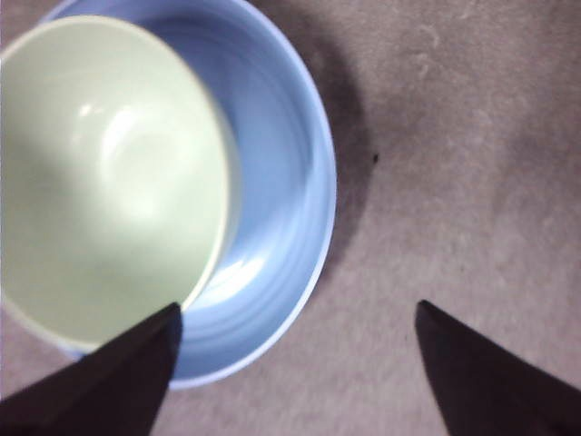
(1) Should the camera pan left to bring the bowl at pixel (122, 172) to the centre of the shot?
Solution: yes
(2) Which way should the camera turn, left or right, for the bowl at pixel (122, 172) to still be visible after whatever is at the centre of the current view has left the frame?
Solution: left
